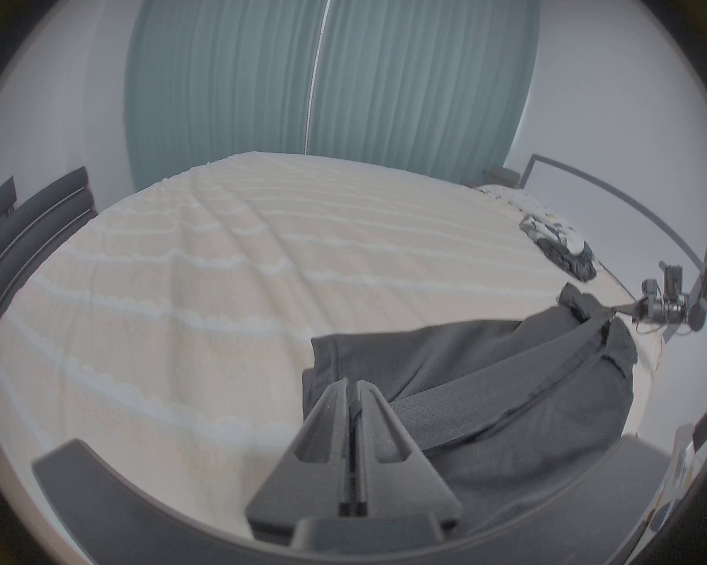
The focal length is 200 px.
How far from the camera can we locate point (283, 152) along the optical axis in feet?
4.04

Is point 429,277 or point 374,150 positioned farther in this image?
point 374,150

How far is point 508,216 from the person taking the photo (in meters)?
0.75

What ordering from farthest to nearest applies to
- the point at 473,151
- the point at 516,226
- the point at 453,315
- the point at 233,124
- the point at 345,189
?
the point at 473,151 > the point at 233,124 > the point at 516,226 > the point at 345,189 > the point at 453,315

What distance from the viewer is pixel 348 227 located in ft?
0.99

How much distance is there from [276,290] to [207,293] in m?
0.07

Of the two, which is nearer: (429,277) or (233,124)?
(429,277)

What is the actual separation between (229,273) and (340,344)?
13.2 centimetres

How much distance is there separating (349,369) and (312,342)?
34mm

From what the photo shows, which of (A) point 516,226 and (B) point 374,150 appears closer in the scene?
(A) point 516,226

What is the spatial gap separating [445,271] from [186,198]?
48.1 centimetres

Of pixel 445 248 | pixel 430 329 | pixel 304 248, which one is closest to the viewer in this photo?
pixel 430 329

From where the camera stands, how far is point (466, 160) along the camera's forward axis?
1.36 meters

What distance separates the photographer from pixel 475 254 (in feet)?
1.06

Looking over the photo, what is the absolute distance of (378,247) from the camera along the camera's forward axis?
0.27 meters

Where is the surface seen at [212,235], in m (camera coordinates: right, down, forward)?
(-0.182, -0.061, 0.220)

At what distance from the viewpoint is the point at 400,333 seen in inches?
6.26

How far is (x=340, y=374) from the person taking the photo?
12.2 centimetres

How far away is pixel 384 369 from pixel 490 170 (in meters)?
2.09

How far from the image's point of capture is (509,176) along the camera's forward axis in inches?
53.76

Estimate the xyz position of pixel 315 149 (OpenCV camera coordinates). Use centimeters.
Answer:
(-26.9, -95.0, 124.7)

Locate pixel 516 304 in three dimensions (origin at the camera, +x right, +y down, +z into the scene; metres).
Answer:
(0.229, 0.031, 0.230)

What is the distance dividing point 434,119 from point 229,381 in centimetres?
177.1
